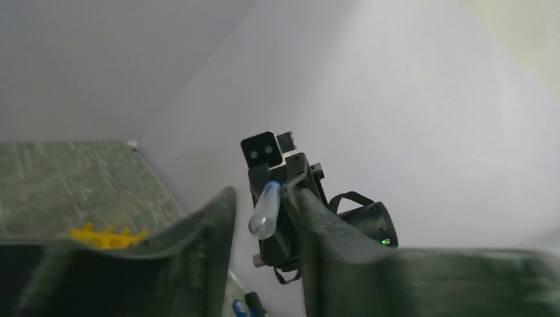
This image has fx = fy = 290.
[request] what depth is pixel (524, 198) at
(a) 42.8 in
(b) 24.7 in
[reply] b
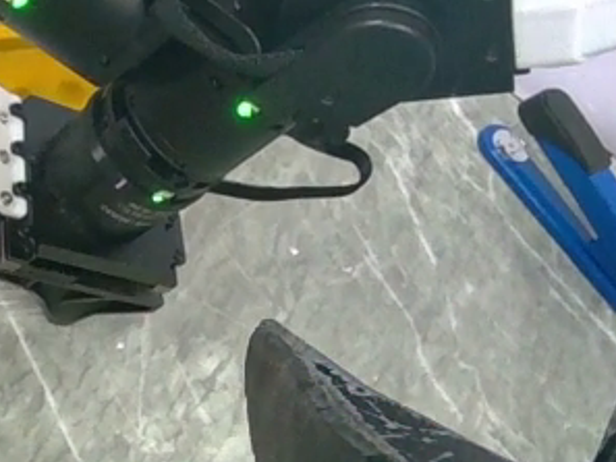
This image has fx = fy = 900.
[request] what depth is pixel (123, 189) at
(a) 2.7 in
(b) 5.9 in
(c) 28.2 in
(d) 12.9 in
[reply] d
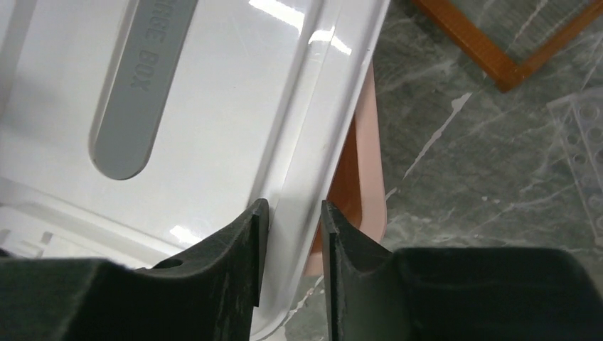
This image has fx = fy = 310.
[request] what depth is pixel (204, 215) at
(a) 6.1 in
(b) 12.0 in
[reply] a
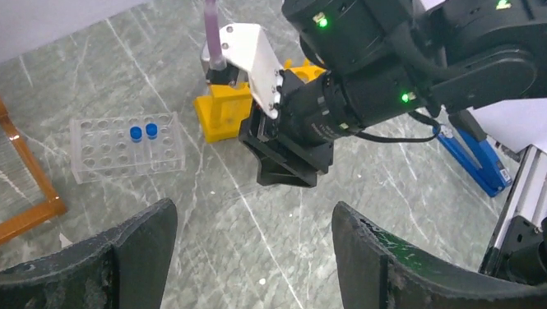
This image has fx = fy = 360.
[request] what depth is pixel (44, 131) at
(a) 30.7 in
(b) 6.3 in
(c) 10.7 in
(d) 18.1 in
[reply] d
